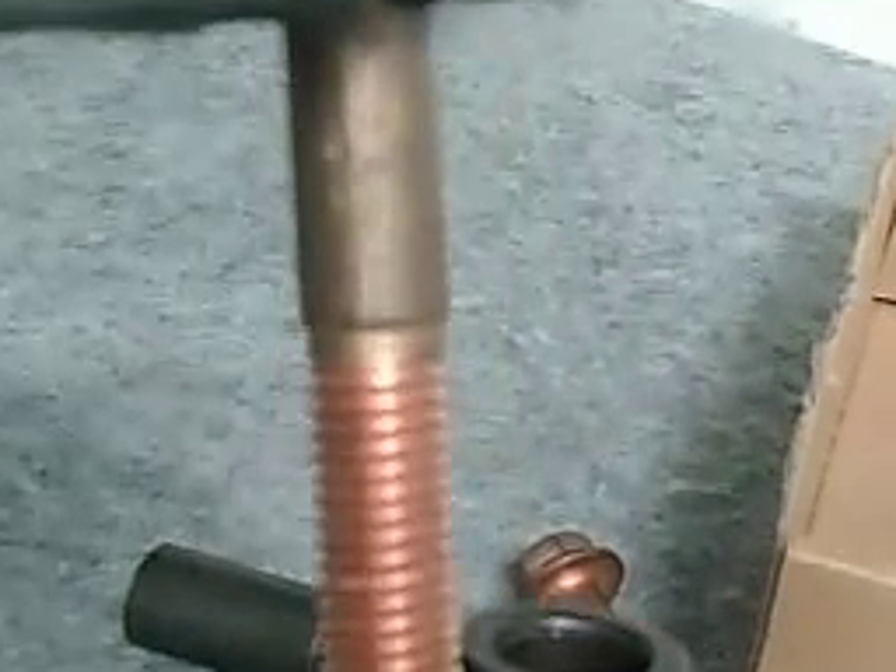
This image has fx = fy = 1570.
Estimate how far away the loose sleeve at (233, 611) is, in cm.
25.2
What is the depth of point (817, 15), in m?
0.474
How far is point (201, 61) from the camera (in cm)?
42.2
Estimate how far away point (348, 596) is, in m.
0.107
